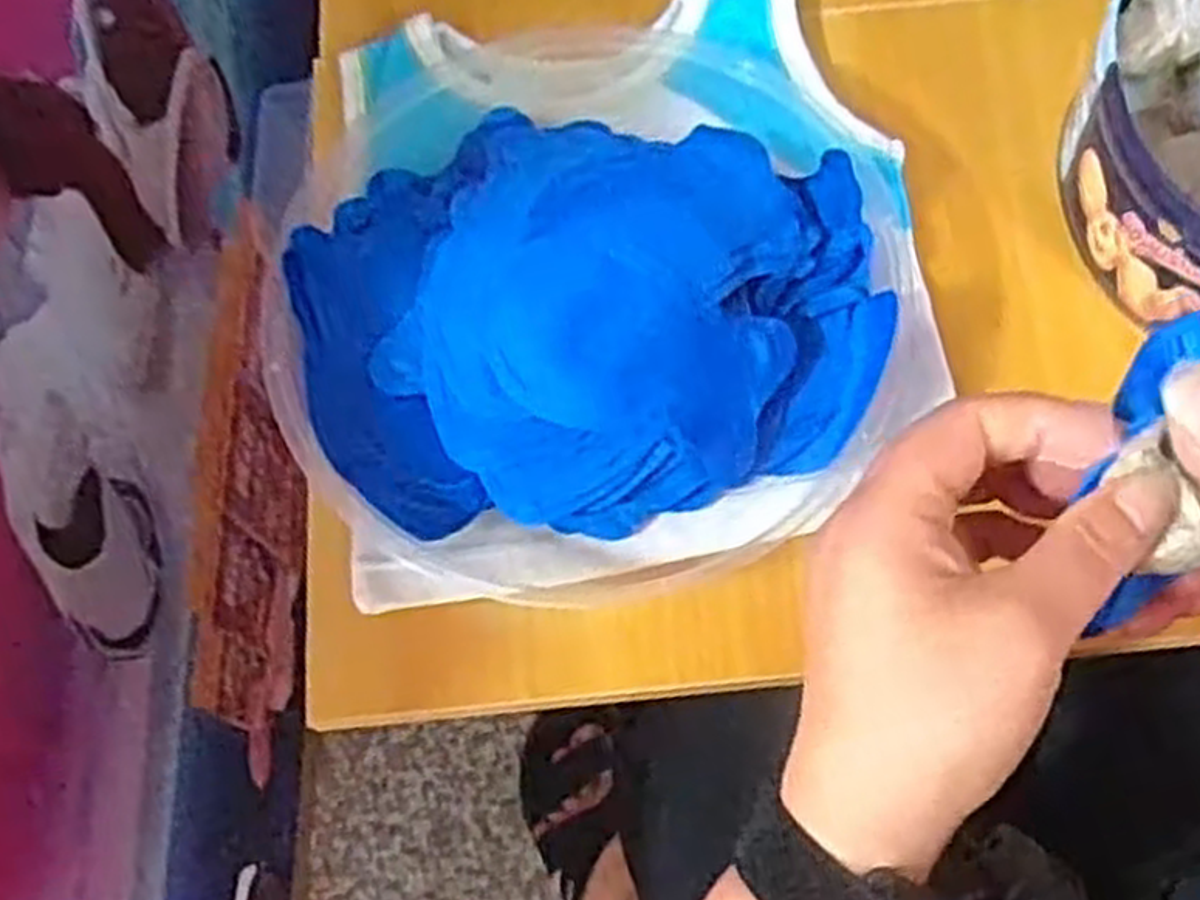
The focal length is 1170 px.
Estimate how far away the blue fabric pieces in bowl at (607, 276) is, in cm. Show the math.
Edge pixels: (265, 335), (941, 339)
True size ≈ 26.7 cm
Size in the image = √((941 - 265)² + (339 - 335)²) = 676 px
Depth = focal length · true size / size in the image = 1170 · 26.7 / 676 = 46.2 cm
